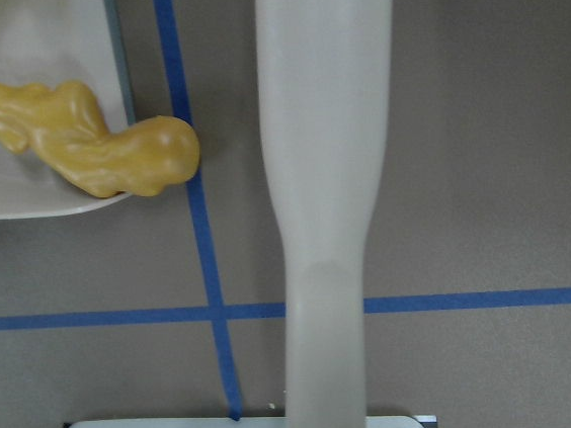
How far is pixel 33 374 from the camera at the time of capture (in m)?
0.330

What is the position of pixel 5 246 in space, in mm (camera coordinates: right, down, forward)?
(-181, 21, 301)

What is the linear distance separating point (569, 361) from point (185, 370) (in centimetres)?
23.7

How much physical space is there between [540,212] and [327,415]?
185 millimetres

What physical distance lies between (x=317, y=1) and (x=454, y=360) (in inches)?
9.33

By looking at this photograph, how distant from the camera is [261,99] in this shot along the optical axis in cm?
12.9

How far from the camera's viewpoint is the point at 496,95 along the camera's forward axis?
0.235m

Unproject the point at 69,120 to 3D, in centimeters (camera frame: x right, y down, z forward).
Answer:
(-11.2, -4.8, 24.3)

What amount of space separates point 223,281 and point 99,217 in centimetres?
8.5

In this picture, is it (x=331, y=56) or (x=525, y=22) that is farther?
(x=525, y=22)

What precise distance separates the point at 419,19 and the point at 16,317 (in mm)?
311

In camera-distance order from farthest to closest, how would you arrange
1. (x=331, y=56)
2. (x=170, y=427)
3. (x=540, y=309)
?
(x=170, y=427) → (x=540, y=309) → (x=331, y=56)

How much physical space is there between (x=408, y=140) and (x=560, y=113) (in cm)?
7.4

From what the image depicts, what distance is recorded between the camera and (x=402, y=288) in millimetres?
273

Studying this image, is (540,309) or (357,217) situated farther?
(540,309)

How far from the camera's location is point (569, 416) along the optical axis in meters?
0.284

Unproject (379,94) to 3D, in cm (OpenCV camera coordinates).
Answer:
(2.5, -3.2, 12.5)

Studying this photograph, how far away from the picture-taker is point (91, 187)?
25.1 cm

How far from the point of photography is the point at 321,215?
0.124 meters

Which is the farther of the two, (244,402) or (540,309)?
(244,402)

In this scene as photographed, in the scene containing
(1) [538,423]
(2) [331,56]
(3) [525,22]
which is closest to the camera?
(2) [331,56]

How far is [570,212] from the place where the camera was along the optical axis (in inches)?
9.74

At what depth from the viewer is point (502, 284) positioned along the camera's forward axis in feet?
0.867
